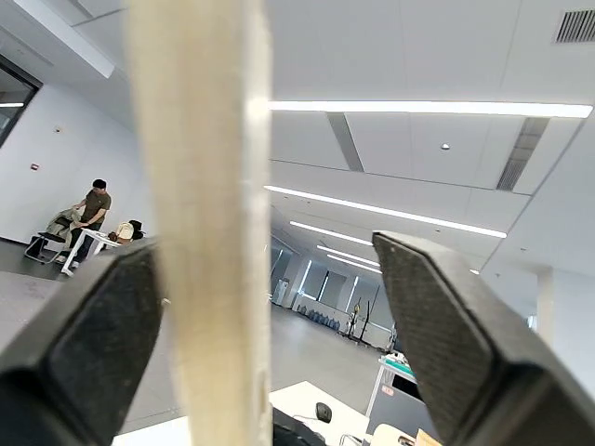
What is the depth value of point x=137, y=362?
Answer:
7.7 centimeters.
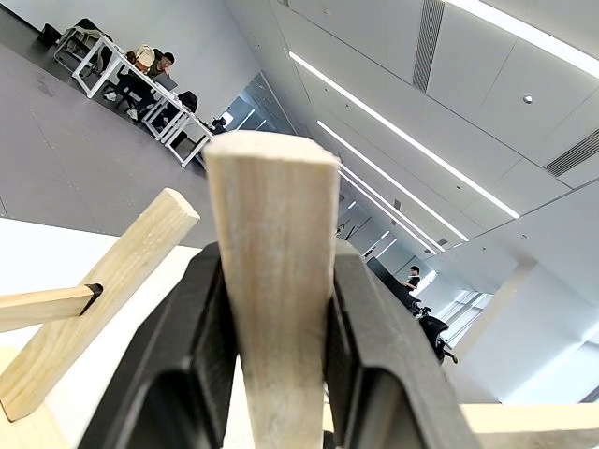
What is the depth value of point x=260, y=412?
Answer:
8.3 centimeters.
